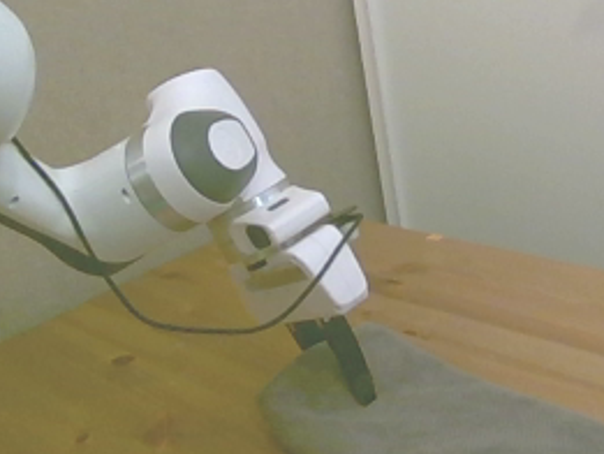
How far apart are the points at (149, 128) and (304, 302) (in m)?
0.211
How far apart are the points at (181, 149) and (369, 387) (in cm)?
29.4
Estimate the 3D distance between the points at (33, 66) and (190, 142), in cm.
16.3
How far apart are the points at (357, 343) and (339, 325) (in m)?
0.027
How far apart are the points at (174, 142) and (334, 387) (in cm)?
31.2
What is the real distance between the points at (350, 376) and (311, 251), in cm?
13.9
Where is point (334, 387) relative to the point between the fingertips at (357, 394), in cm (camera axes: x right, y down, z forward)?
-2.4, -0.3, 1.3
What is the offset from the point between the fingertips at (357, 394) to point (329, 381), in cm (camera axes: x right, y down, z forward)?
-2.8, -1.0, 1.2
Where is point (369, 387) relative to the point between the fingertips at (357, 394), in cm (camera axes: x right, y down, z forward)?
1.3, -1.5, -2.6
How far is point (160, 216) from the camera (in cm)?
75.0
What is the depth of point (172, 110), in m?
0.783
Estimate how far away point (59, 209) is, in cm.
74.7
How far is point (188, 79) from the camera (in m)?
0.829
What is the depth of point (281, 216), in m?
0.804
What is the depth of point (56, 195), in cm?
75.0
